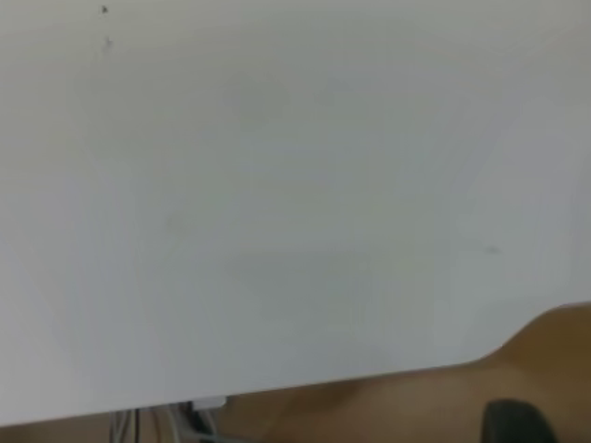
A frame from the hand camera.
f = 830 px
the point at 86,105 depth estimate = 49.7 cm
the point at 134,289 range from camera = 47.3 cm
the point at 86,105 → the point at 408,130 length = 18.6 cm
lens-to-point at 23,413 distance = 46.5 cm
the point at 134,289 to the point at 238,11 straight line = 17.3 cm
measured distance the point at 219,96 to the point at 174,254 = 9.6 cm
the point at 408,130 range from camera = 47.8 cm
the point at 238,11 depth from viewpoint = 50.1 cm
